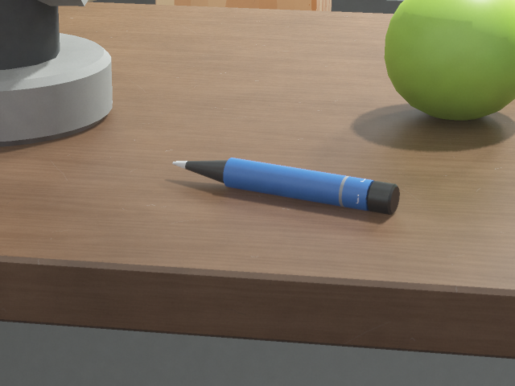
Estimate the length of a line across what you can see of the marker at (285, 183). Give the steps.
Actual size ≈ 1.4 cm
Edge pixels: (283, 195), (288, 166)
Apparent size = sqrt((288 - 283)^2 + (195 - 166)^2) = 29 px
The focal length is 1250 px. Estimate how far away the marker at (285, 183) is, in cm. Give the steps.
Distance = focal length * actual size / apparent size = 1250 * 1.4 / 29 = 60.3 cm
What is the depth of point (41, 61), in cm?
68.4
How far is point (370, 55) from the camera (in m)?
0.866
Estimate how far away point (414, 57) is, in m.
0.680
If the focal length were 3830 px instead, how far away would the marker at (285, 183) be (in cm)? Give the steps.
Distance = focal length * actual size / apparent size = 3830 * 1.4 / 29 = 184.9 cm
